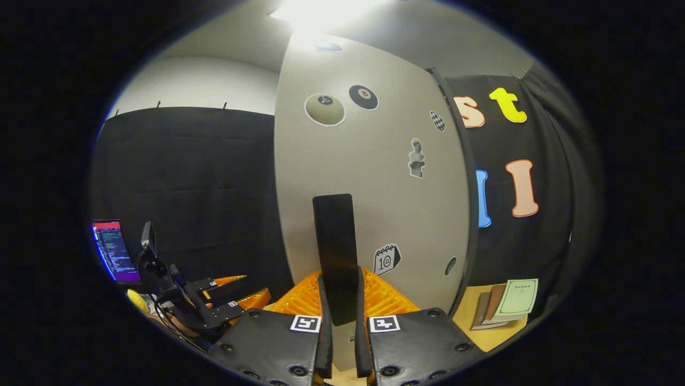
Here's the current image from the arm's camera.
So how far away from us is point column 342, row 291 in this picture (centimetres)? Format: JSON
Answer: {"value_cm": 11.9}
does the camera sit more than 7 centimeters from point column 349, row 296
Format: JSON
Answer: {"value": true}
What's the z-distance of point column 329, row 211 from the camera (centimetres)? Format: JSON
Answer: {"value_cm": 11.1}
